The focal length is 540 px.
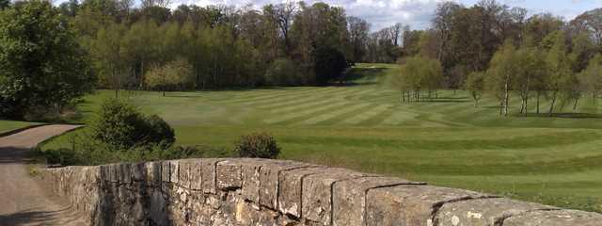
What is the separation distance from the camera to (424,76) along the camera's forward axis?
66500 millimetres

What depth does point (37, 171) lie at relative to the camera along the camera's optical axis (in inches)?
715

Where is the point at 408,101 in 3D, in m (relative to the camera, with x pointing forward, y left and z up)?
(67.50, -13.47, 1.47)

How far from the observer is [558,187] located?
18.7 metres

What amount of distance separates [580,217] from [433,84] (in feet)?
221

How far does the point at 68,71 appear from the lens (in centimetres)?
3175

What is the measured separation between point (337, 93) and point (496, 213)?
2846 inches

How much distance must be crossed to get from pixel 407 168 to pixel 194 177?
767 inches

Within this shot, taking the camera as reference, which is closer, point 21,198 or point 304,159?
point 21,198

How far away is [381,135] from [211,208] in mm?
27400

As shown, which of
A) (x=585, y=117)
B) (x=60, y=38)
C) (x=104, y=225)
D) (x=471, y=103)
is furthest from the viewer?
(x=471, y=103)

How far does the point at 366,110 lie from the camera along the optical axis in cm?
5125

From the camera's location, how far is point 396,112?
166ft

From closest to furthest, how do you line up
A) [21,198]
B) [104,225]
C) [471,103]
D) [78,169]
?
[104,225] < [78,169] < [21,198] < [471,103]

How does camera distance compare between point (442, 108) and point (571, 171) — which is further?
point (442, 108)

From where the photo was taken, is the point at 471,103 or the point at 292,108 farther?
the point at 471,103

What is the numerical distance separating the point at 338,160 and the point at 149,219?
56.2 ft

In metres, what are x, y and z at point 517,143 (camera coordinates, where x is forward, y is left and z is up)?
(28.58, -11.48, -1.62)

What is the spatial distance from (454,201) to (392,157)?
76.4 feet

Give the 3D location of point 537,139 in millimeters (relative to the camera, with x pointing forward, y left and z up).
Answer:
(29078, -12744, -1444)

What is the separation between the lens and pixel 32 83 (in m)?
29.8

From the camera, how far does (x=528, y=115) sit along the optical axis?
52.8m

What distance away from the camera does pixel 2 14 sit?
32.1 metres
